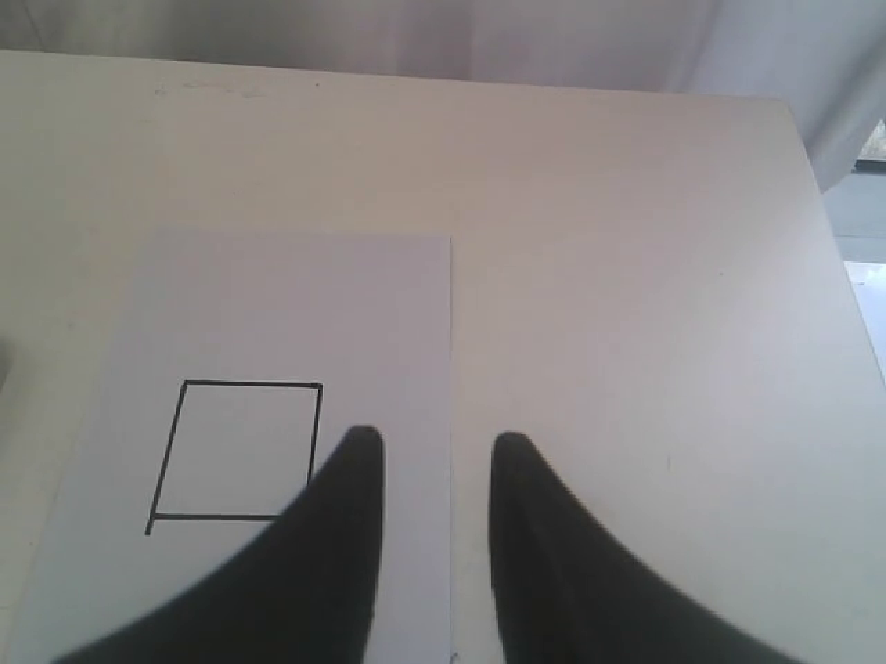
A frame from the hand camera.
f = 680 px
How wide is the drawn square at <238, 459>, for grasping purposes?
8.6cm
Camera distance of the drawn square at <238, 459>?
40.1cm
